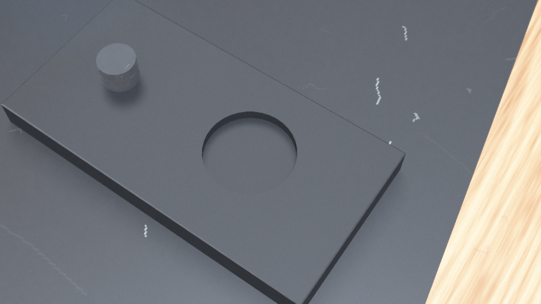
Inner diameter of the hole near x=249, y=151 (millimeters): 36 mm
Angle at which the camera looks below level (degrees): 60 degrees
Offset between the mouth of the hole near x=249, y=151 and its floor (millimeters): 5 mm
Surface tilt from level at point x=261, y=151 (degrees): 0 degrees
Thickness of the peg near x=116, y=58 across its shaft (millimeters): 16 mm
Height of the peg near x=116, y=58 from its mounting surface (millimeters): 11 mm
